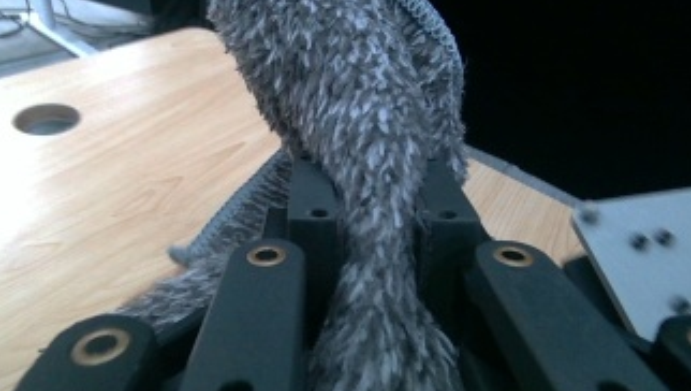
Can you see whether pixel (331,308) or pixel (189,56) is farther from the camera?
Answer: Pixel (189,56).
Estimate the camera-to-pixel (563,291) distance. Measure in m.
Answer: 0.069 m.
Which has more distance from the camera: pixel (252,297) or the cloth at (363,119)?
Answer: The cloth at (363,119).
